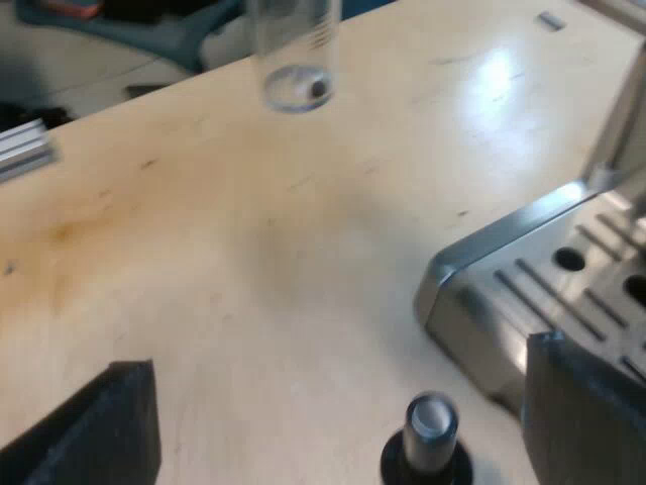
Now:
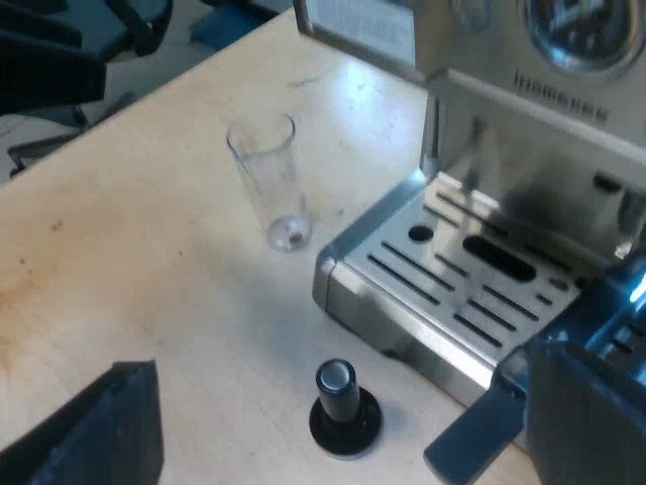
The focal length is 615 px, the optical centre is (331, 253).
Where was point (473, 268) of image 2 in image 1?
[634, 318]
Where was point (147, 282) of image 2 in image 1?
[228, 246]
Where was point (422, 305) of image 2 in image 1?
hidden
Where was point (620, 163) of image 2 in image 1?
out of view
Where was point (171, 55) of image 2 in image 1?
hidden
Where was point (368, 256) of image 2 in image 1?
[496, 273]
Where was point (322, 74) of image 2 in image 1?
[471, 55]
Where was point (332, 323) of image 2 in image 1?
[429, 344]
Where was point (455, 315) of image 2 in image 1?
hidden
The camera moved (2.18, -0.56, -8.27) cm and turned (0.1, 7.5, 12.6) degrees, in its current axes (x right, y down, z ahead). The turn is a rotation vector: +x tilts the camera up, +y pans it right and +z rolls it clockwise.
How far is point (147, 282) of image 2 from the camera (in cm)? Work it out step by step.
In image 1: (228, 246)
Lens distortion: small
Corrected for the turn = (228, 246) rotated by (-0.1, -7.5, -12.6) degrees = (145, 279)
Parallax in y = 279 - 282 = -3 px, too small to triangulate
Depth by eye ~ 53.5 cm
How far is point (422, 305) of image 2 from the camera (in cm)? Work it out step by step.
In image 1: hidden, so can't triangulate
Depth by eye ~ 41.8 cm
